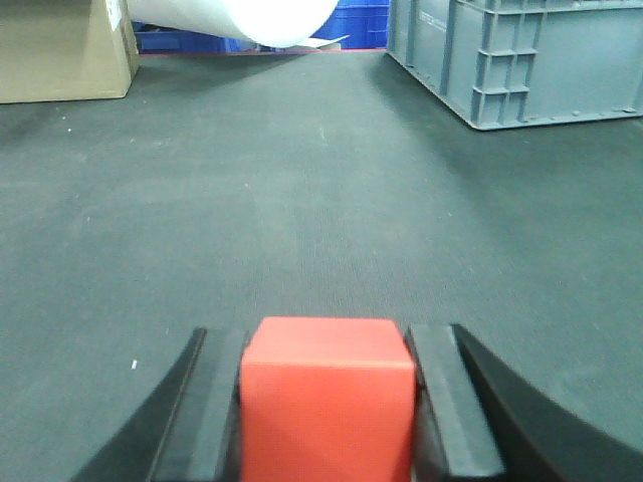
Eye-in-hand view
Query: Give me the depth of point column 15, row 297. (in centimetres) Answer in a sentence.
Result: The z-distance from the camera to point column 15, row 297 is 52.6 centimeters.
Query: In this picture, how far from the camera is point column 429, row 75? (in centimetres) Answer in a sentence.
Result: The distance between the lens and point column 429, row 75 is 105.0 centimeters.
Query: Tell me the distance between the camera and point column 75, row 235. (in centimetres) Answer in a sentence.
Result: Seen from the camera, point column 75, row 235 lies at a depth of 62.6 centimeters.
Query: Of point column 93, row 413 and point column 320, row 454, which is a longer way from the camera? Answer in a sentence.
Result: Depth comparison of point column 93, row 413 and point column 320, row 454: the farther is point column 93, row 413.
